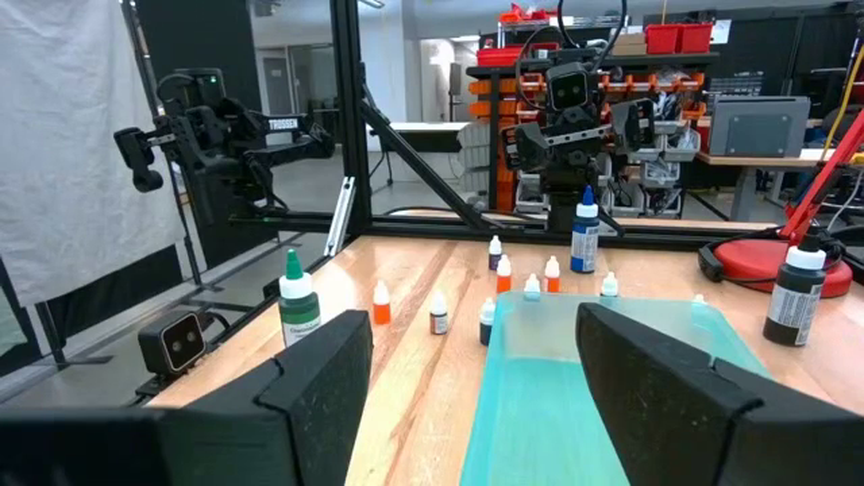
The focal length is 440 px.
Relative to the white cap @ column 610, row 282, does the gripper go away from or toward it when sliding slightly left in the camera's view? away from
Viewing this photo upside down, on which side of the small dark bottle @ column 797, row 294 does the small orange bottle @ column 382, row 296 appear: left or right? right
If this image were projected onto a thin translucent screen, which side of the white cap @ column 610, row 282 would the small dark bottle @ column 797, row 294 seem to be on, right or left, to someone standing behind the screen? left
